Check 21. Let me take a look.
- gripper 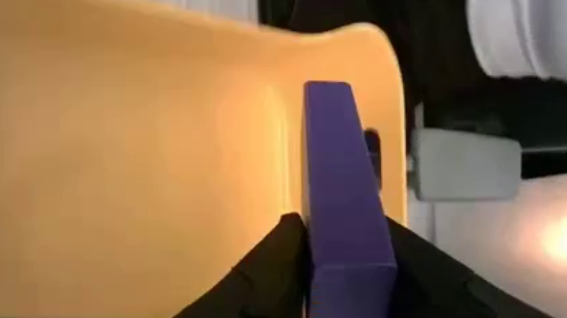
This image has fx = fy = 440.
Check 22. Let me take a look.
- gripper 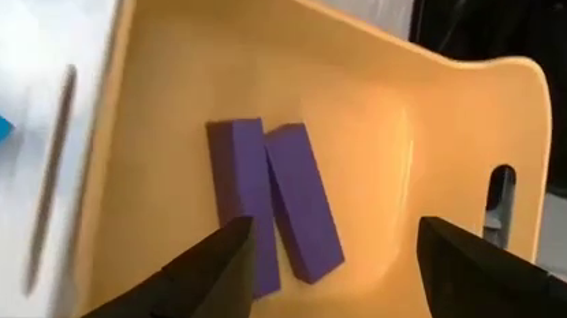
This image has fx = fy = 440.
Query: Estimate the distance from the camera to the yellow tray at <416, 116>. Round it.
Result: 25 centimetres
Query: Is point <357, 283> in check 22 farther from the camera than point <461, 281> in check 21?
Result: yep
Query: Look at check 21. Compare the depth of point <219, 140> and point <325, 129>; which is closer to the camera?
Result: point <325, 129>
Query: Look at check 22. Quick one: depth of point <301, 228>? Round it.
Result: 20 centimetres
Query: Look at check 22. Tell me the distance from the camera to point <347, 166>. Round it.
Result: 23 centimetres
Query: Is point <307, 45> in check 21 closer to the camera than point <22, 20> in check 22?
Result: nope
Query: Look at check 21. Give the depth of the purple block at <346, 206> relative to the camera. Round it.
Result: 9 centimetres
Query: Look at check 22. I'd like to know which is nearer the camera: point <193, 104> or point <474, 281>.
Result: point <474, 281>
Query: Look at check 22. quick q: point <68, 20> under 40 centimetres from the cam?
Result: yep
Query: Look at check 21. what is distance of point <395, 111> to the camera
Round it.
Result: 22 centimetres
